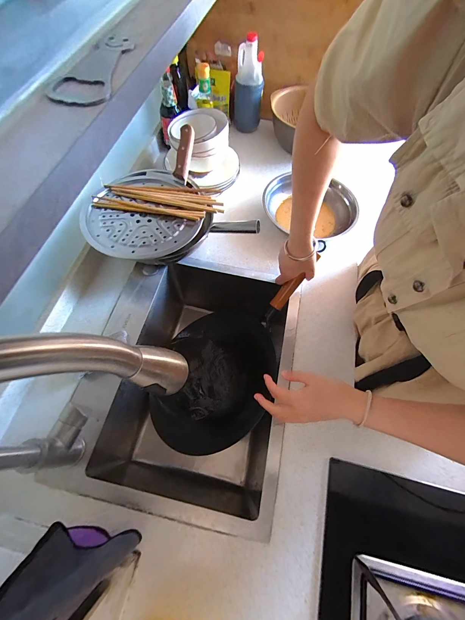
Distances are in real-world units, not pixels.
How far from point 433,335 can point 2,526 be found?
25.33 inches

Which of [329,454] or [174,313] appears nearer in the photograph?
[329,454]

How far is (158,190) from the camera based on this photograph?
0.568 metres

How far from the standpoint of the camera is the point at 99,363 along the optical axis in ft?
0.613

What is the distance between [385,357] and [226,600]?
1.452 ft

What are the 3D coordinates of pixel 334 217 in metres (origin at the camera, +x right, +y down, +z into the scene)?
(0.275, -0.252, 0.701)

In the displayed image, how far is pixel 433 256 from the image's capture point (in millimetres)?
231

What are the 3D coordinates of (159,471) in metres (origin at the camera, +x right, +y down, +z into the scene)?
(-0.173, 0.383, 0.616)

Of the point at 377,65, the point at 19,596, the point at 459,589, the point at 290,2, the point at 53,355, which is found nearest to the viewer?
the point at 53,355

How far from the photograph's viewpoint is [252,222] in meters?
0.545

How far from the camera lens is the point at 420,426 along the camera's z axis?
32.1cm

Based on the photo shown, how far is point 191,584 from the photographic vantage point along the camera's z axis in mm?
392

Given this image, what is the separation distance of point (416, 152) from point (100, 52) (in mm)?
257

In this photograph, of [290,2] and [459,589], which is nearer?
[459,589]

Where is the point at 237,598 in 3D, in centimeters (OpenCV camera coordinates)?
(0.8, 42.6, 38.2)

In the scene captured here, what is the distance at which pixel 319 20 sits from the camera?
0.688 meters

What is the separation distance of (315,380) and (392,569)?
0.313 m

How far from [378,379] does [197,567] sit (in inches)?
16.85

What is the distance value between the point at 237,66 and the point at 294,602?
1188 millimetres

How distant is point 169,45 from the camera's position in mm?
178

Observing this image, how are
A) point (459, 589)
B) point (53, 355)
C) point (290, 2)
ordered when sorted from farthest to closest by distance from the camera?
point (290, 2)
point (459, 589)
point (53, 355)

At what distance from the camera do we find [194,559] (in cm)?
40.4

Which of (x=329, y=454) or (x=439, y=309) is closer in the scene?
(x=439, y=309)
